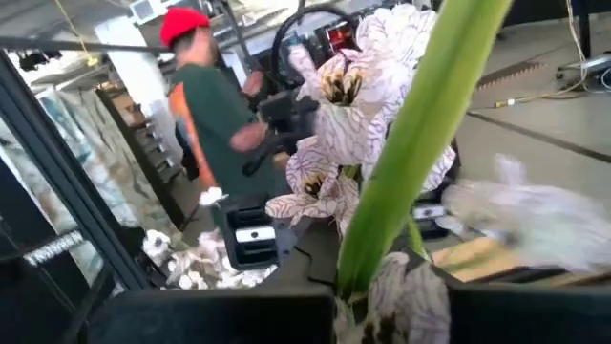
What's the camera depth reading for the spot at pixel (554, 89) (centimetres)?
Answer: 317
Judging from the image, how far is the spot at pixel (313, 267) from the spot at pixel (533, 155) (centimetres)?
Answer: 284
So how far away from us is the spot at pixel (315, 243) in this picture (centimetres)?
Answer: 7
I'd like to know the distance between the spot at pixel (504, 88) and the spot at pixel (315, 243). (Unit: centimetres)
Answer: 452
What's the camera depth reading for the spot at pixel (564, 56) (centimetres)?
Answer: 385
Give me the depth of the spot at pixel (533, 155). (Unit: centimetres)
Answer: 231
